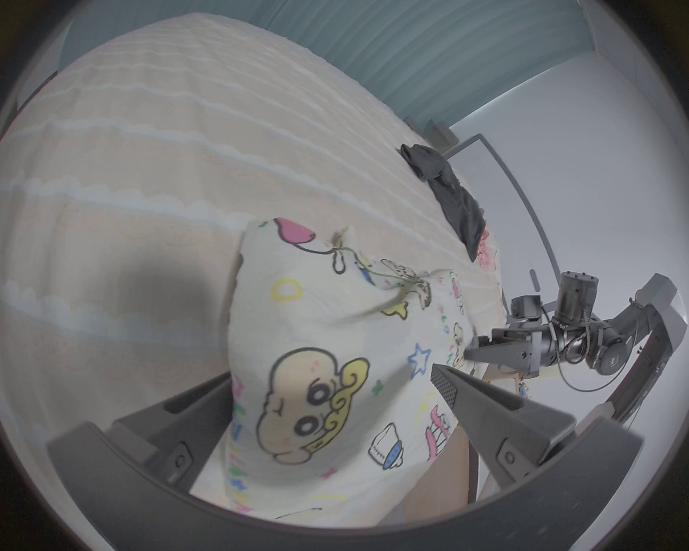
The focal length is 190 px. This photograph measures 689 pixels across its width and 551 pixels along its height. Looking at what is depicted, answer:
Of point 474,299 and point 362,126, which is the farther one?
point 474,299

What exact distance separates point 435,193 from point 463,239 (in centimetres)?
19.8

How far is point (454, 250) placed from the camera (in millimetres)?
491

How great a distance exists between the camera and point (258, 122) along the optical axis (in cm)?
16.8

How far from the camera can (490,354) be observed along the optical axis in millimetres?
180

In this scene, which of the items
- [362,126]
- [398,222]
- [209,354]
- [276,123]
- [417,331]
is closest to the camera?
[209,354]

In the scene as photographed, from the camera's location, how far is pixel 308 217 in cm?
16.8

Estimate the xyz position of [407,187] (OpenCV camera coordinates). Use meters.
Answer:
(0.150, -0.208, 0.404)

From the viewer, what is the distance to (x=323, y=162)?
217 mm

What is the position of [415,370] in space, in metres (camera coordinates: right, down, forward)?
(0.045, 0.060, 0.105)

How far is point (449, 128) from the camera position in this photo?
4.390 feet

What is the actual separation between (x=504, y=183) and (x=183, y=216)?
1.721 meters

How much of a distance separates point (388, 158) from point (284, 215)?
0.379 meters

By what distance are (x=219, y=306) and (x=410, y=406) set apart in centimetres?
12.8

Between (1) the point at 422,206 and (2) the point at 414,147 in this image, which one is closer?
(1) the point at 422,206

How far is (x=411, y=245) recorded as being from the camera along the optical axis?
296 millimetres

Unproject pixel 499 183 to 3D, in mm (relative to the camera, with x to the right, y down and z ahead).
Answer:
(1170, -692, 1045)

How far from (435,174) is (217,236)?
0.670m

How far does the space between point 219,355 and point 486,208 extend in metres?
1.640

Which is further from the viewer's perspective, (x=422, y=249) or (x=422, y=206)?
(x=422, y=206)

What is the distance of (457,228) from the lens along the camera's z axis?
0.588 metres

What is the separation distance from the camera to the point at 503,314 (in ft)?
2.913

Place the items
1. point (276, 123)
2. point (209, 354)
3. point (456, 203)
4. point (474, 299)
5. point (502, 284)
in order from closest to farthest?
point (209, 354), point (276, 123), point (474, 299), point (456, 203), point (502, 284)
